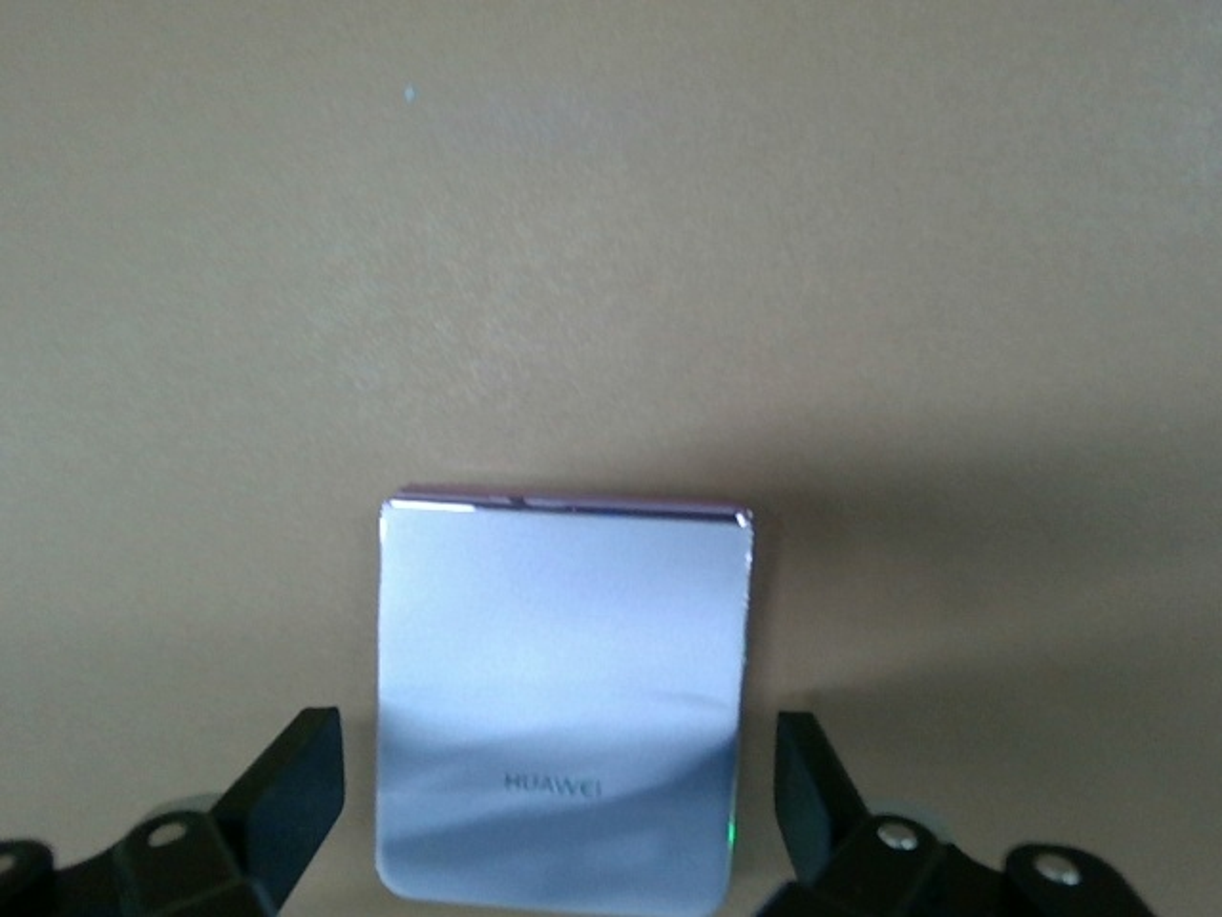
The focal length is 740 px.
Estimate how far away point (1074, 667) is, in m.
0.152
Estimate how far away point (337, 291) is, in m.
0.162
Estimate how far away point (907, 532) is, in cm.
15.3
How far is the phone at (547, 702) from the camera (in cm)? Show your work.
Physical size ≈ 7.3 cm
Opposite edges: (378, 695), (740, 712)
Size in the image = √((740 - 378)² + (712 - 695)²) = 362 px
Distance = focal length · physical size / size in the image = 740 · 7.3 / 362 = 14.9 cm
